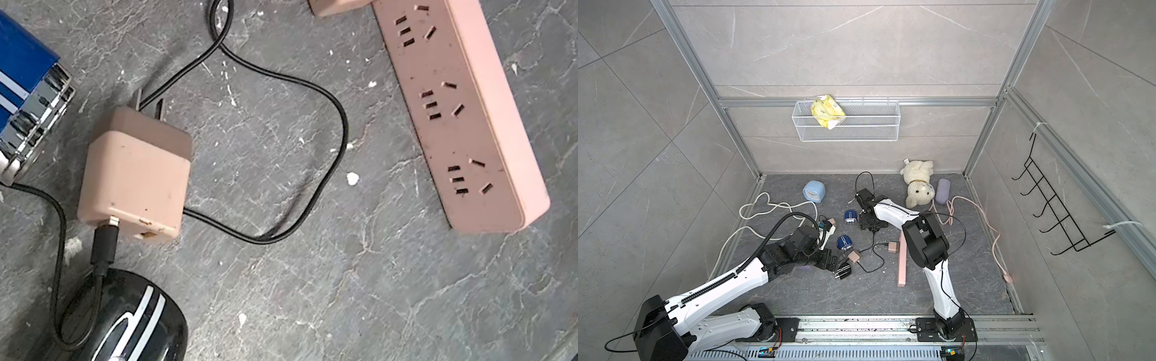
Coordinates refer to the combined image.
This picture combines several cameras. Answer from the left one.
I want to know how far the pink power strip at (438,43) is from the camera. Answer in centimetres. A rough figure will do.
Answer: The camera sees the pink power strip at (438,43) at a depth of 30 centimetres.
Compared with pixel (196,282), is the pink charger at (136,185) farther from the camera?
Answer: no
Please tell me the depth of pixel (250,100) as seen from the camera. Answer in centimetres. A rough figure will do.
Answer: The depth of pixel (250,100) is 27 centimetres.
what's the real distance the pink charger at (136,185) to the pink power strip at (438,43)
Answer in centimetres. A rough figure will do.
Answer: Going straight from the pink charger at (136,185) to the pink power strip at (438,43) covers 19 centimetres.
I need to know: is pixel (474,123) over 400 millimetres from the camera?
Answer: no
